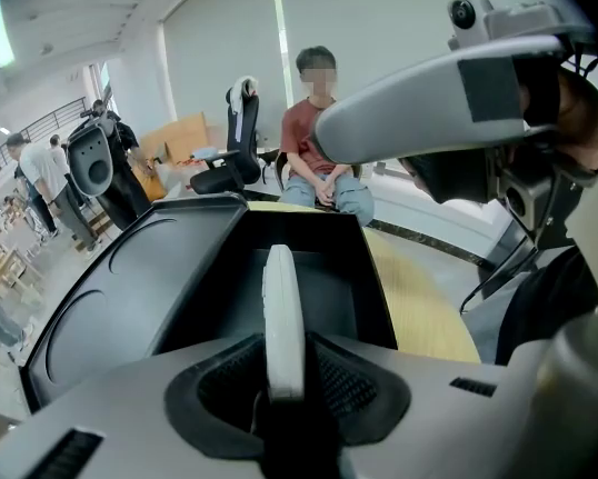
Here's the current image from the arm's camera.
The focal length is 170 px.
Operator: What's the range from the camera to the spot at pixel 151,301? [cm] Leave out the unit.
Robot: 8.4
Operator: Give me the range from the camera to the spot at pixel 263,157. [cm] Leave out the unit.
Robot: 173.6
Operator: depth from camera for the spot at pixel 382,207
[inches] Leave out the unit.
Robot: 53.1
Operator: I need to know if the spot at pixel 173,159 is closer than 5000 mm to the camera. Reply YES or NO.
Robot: YES
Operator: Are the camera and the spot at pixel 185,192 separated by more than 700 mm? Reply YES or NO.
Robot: YES
